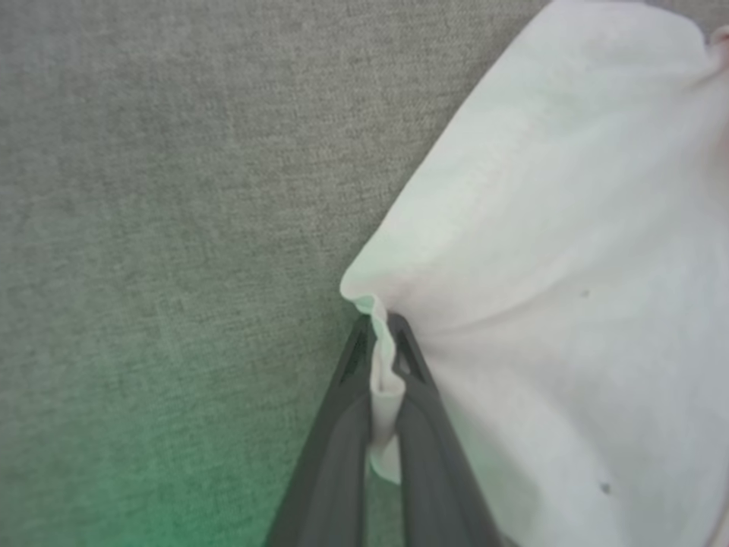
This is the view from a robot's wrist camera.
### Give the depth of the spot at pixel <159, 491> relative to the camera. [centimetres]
8.0 cm.

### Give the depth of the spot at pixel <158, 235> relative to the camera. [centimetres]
8.3 cm.

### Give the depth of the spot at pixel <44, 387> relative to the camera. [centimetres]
8.0 cm.

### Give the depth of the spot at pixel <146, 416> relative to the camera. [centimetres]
8.1 cm.

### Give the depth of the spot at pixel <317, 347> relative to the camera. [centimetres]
8.4 cm.

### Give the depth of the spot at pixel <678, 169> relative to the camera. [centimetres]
9.3 cm.

